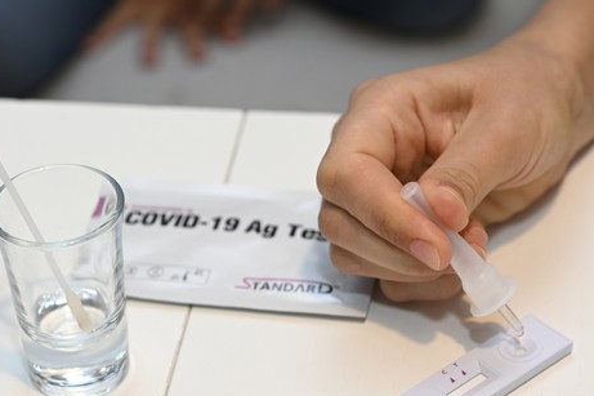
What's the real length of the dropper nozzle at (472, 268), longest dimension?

about 63mm

